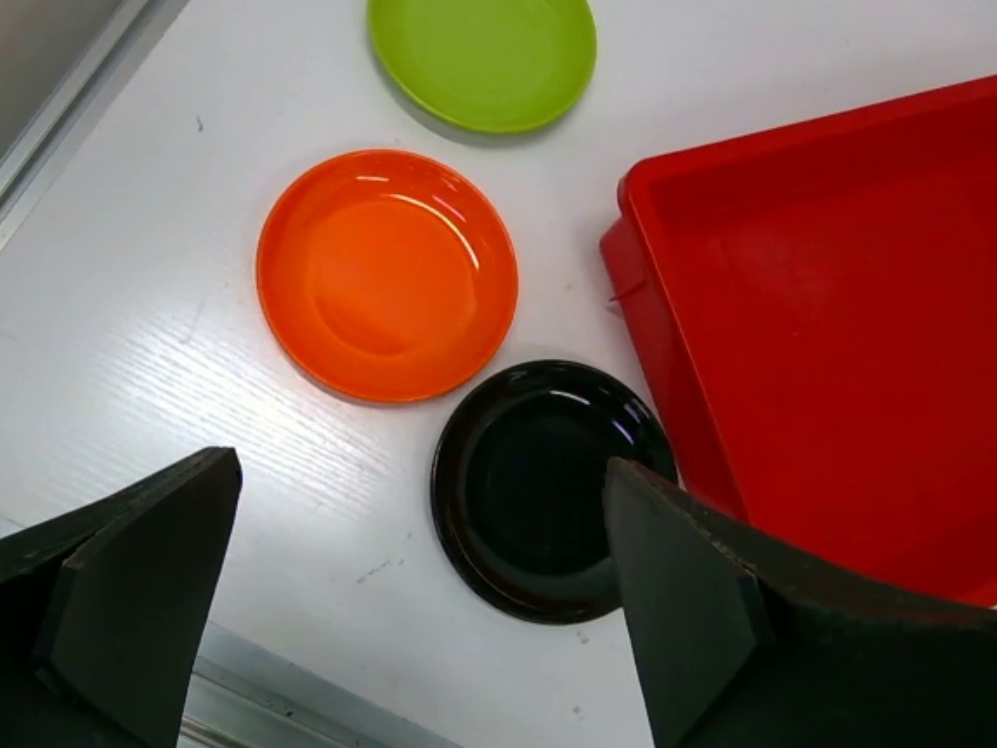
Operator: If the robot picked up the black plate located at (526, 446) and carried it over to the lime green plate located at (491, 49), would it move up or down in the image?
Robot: up
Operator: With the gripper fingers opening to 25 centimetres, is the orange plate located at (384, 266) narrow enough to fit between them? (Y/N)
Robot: Y
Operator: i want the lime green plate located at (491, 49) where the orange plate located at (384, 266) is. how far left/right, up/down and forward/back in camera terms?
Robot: left: 6.6 centimetres, down: 14.8 centimetres, back: 3.8 centimetres
